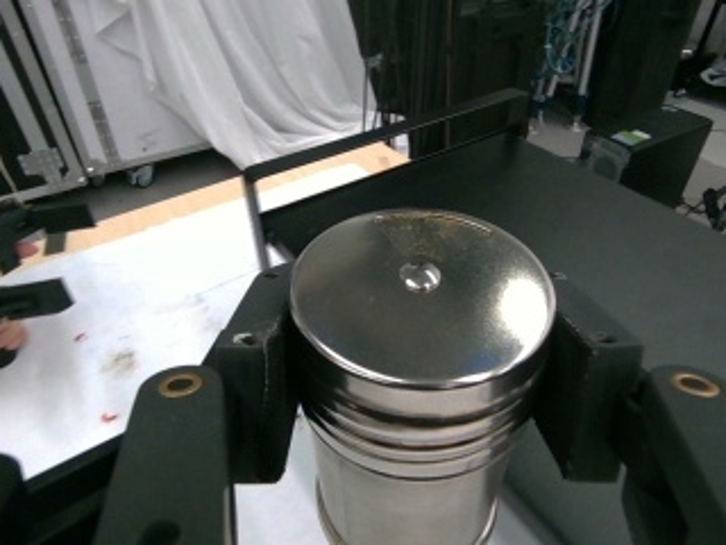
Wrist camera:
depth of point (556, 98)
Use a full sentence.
Measured from the camera, point (556, 98) is 2.310 m away.
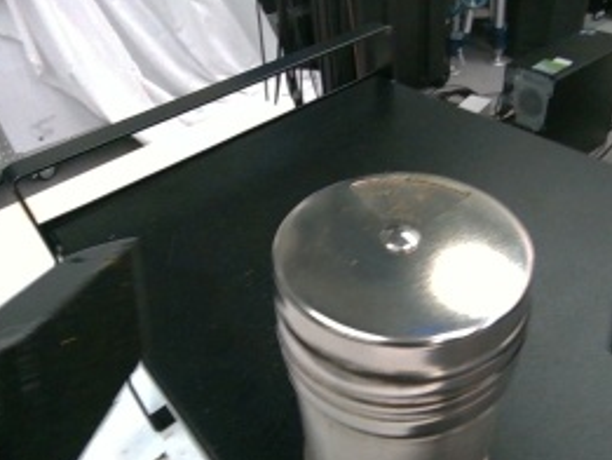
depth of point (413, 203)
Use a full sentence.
Measured from the camera, point (413, 203) is 0.087 m away.
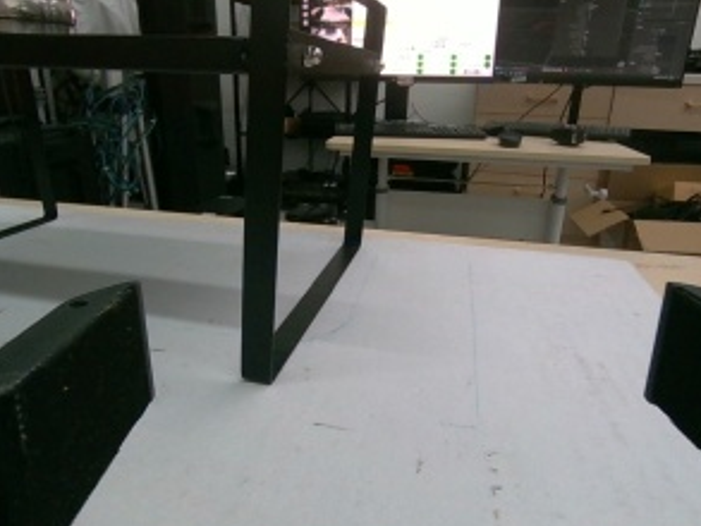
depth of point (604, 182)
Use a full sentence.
Measured from the camera, point (604, 182) is 2.187 m away.
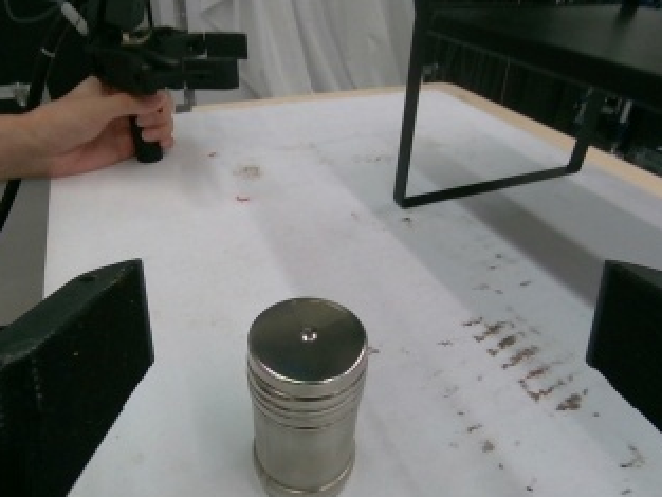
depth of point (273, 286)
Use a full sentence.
Measured from the camera, point (273, 286) is 0.295 m away.
